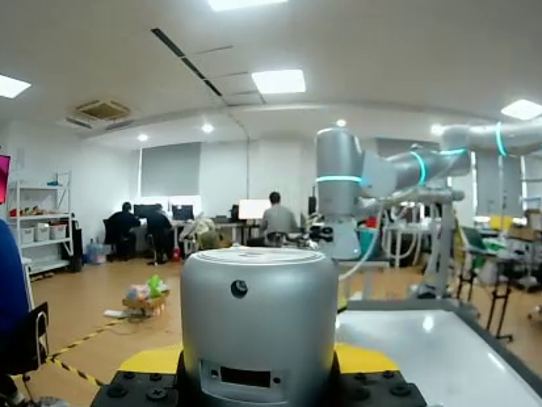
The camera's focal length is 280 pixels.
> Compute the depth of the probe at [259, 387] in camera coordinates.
About 0.2 feet.
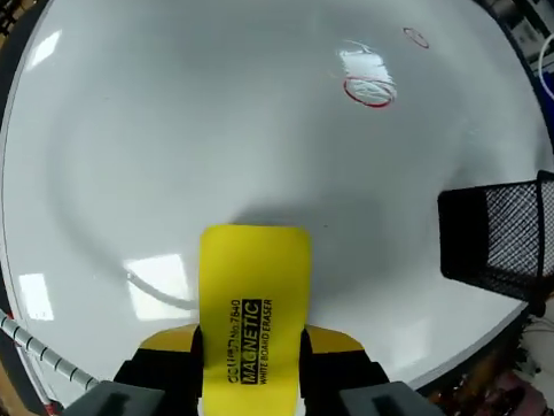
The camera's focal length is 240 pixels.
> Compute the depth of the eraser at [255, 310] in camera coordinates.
About 0.3 feet.
